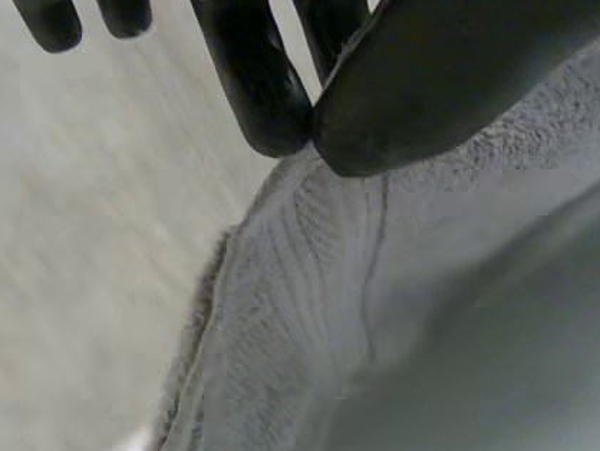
### What's the camera depth reading for the surface at (86,351)? [centimetres]
around 58.2 centimetres

### distance from camera to the surface at (43,170)? [centimetres]
around 56.9 centimetres

### how about the surface at (193,282), is it farther than 30 centimetres from the camera
yes

### Find the distance between the surface at (43,170) and the surface at (86,351). [centimetres]
around 19.0 centimetres

### Say the depth of the surface at (129,355). [centimetres]
around 60.2 centimetres

### If I'm looking through this camera, how far away is the surface at (253,167)? [centimetres]
around 67.7 centimetres

### So how far away from us is the surface at (181,2) in this picture? [centimetres]
around 64.2 centimetres

